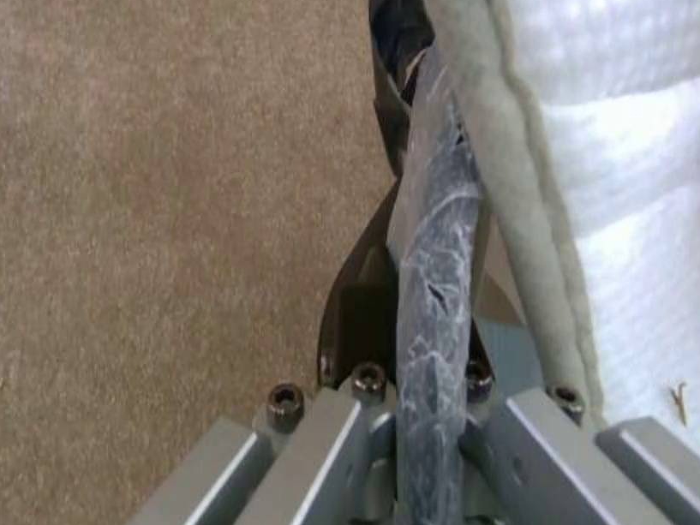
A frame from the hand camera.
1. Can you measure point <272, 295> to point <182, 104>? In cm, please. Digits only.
19.0
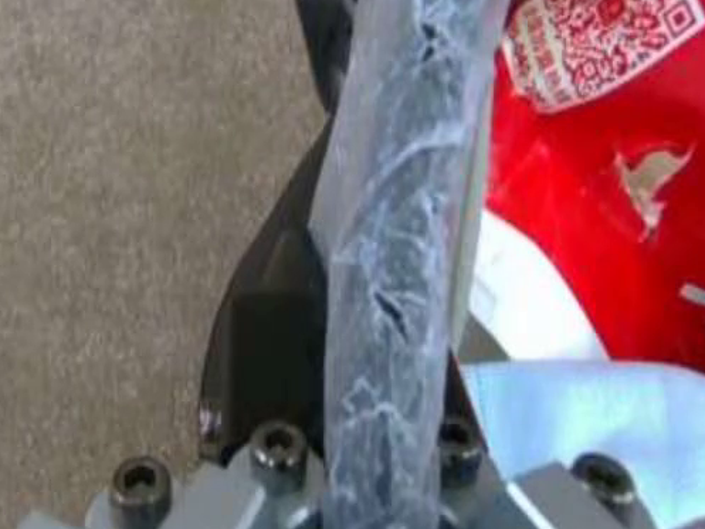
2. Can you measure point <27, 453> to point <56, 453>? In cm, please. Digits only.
1.5
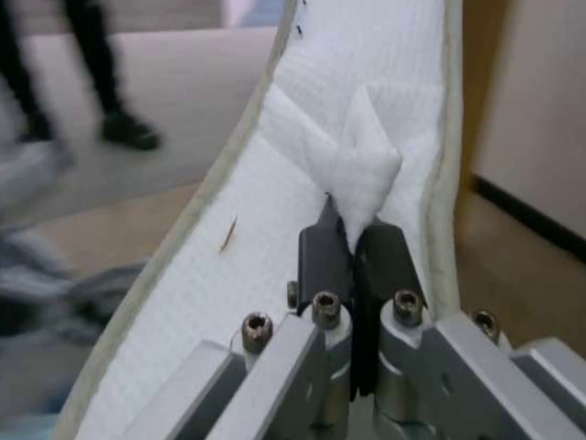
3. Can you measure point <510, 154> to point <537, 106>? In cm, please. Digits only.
13.2
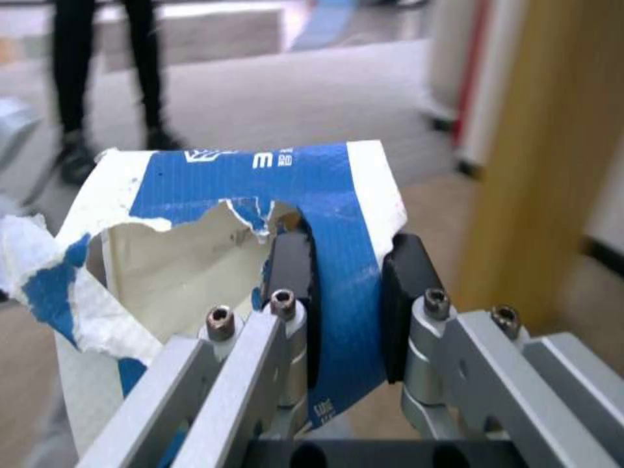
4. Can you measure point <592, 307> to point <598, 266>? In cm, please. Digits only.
15.2
